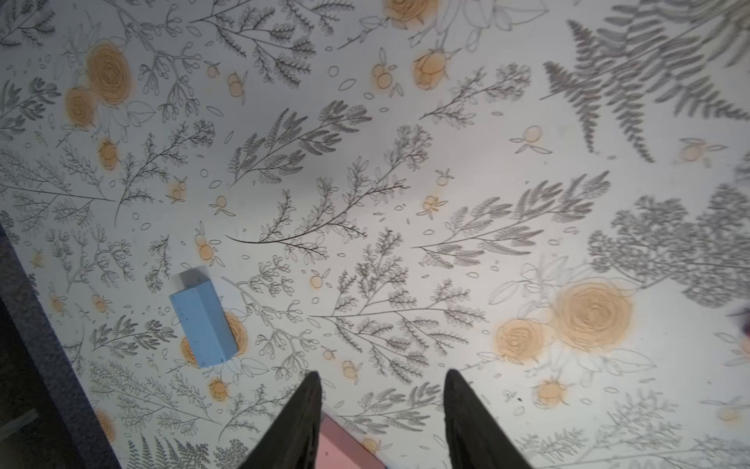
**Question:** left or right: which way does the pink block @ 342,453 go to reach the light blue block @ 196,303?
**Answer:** Left

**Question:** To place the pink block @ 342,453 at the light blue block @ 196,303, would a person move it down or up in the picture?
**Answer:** Up

